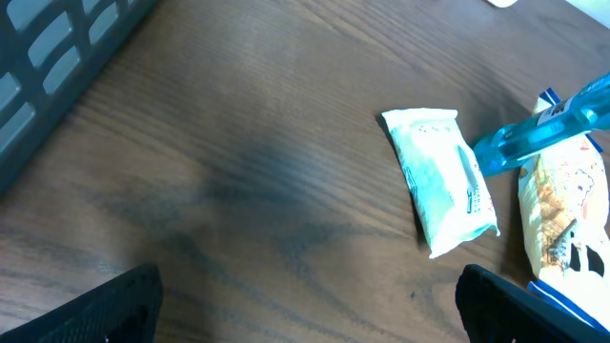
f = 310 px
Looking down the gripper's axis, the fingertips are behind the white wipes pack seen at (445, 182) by 135 mm.
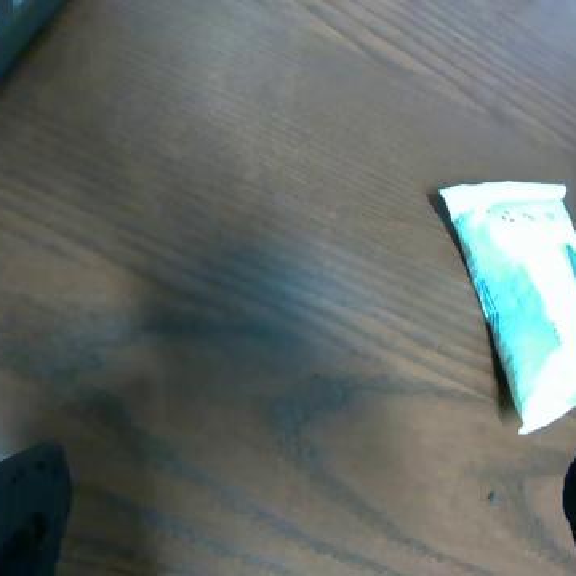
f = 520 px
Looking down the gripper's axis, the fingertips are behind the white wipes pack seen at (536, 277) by 147 mm.
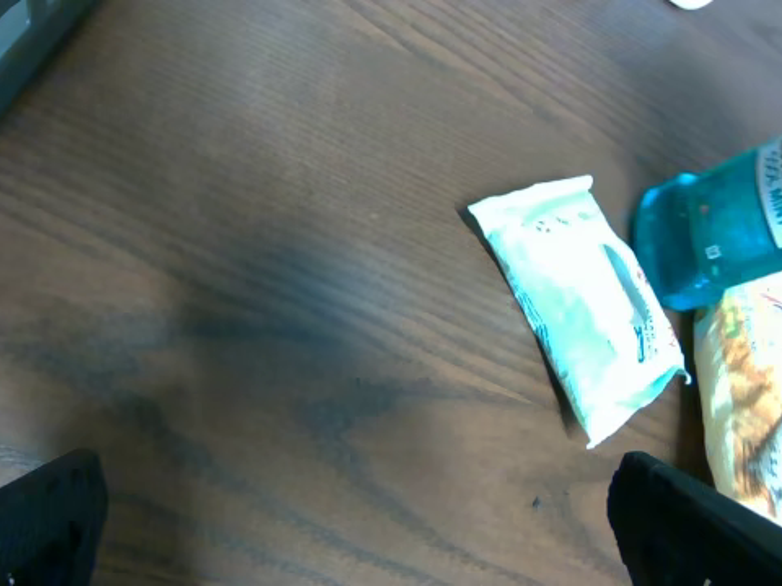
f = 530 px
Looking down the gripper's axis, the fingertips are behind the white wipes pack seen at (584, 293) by 142 mm.
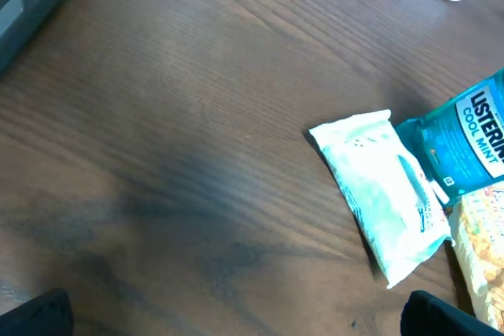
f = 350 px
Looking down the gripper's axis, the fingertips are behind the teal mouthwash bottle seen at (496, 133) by 145 mm.
